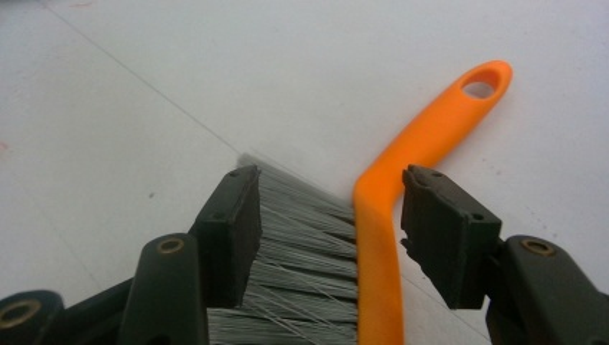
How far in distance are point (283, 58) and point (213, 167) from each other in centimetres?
8.7

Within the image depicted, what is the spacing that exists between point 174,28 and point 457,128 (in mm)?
207

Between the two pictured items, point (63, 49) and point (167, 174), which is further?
point (63, 49)

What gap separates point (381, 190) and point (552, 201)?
0.262 feet

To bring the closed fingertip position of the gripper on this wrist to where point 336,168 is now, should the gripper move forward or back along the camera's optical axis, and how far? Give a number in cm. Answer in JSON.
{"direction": "forward", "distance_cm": 5.0}

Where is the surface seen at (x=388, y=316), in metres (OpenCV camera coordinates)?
(0.033, 0.057, 0.122)

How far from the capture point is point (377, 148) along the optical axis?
6.52 inches

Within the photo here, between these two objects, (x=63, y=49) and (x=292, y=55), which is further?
(x=63, y=49)

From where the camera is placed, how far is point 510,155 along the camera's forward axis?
0.510 ft

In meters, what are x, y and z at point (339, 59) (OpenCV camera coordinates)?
(0.023, -0.071, 0.198)

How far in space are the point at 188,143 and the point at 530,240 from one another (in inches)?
6.48

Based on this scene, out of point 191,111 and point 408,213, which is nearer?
point 408,213

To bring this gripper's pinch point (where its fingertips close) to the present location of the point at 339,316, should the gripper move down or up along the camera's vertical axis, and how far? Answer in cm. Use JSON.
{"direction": "down", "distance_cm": 4.6}

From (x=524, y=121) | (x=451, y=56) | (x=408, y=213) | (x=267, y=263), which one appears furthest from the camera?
(x=451, y=56)

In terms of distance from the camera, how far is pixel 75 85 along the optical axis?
212mm

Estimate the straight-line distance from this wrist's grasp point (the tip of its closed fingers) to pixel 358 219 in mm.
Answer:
32

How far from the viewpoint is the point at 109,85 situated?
0.209m

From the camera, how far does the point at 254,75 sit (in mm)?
199

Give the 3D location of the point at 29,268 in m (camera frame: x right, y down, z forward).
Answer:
(-0.136, 0.048, 0.154)

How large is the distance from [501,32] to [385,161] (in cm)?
12.7

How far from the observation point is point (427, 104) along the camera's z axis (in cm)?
17.6

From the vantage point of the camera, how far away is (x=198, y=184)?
0.167 metres

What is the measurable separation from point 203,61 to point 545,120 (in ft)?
0.677

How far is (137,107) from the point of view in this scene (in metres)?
0.197

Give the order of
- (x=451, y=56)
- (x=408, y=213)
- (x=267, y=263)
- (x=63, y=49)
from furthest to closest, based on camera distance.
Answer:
(x=63, y=49) → (x=451, y=56) → (x=267, y=263) → (x=408, y=213)

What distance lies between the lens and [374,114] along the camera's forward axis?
17.6cm

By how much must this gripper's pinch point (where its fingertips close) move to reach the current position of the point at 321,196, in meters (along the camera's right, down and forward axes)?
(0.000, 0.005, 0.043)
